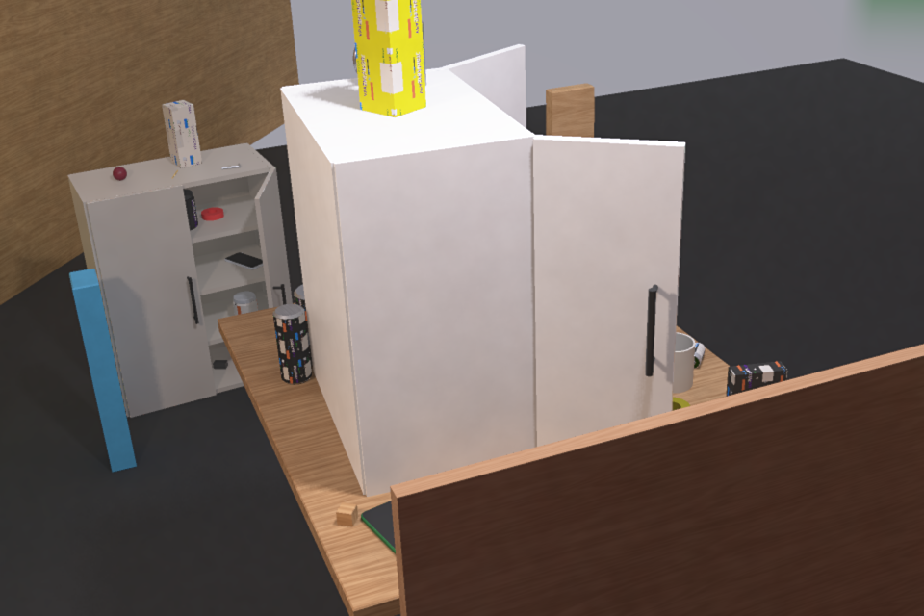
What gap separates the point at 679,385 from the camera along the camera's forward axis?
1.817m

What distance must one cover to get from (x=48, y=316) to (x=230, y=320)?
2.385m

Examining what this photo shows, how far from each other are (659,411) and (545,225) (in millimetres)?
317

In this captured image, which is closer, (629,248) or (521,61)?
(629,248)

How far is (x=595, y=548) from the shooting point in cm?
111.5

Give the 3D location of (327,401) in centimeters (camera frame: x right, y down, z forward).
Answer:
(-22.3, 15.6, 182.1)

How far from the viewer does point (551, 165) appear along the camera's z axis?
1446 mm

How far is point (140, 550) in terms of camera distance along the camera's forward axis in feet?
9.576

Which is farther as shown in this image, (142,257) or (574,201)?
(142,257)

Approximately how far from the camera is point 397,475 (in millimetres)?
1600

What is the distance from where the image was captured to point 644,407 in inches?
61.60

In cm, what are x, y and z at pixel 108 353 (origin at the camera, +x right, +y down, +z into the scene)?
(-99.8, 12.9, 309.7)

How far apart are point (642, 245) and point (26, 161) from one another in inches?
141.12

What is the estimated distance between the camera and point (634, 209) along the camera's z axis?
56.63 inches

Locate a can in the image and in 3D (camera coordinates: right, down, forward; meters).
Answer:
(292,344), at (-0.288, 0.061, 1.862)

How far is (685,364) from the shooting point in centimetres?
180.3

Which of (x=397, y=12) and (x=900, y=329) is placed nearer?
(x=397, y=12)

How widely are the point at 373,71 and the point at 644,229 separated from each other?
440 millimetres
